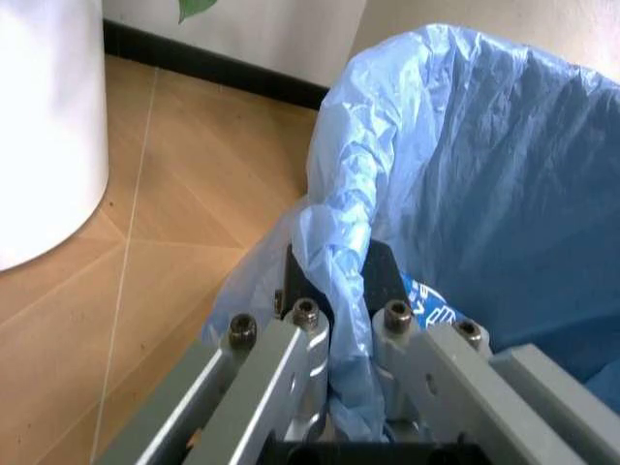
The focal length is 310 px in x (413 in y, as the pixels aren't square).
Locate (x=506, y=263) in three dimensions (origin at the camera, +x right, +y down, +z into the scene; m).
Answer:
(0.131, 0.015, 0.205)

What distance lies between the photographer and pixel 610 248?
0.565 ft

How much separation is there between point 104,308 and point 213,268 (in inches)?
6.49

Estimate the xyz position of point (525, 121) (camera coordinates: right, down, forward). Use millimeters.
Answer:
(115, -44, 164)

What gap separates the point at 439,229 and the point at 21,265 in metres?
0.538

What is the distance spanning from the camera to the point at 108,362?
1.345ft

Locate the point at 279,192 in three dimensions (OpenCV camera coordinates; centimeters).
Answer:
(-6.3, -6.8, 70.4)

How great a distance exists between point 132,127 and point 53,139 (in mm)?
278

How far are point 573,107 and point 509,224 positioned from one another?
0.057 meters

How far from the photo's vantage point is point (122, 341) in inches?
16.95

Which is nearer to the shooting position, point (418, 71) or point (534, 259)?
point (418, 71)

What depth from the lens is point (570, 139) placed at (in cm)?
16.3

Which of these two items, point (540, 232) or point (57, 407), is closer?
point (540, 232)

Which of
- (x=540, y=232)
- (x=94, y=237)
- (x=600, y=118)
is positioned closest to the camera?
(x=600, y=118)

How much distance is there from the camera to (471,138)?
0.562 feet

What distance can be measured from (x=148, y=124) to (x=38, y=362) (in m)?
0.411

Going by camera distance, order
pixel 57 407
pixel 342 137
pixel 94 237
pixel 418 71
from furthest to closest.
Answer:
pixel 94 237 > pixel 57 407 > pixel 418 71 > pixel 342 137

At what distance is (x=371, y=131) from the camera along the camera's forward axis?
4.15 inches

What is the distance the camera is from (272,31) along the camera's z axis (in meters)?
0.806

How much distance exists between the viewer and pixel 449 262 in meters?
0.216

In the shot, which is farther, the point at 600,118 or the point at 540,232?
the point at 540,232

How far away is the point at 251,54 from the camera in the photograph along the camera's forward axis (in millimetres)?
834

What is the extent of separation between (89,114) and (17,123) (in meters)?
0.100
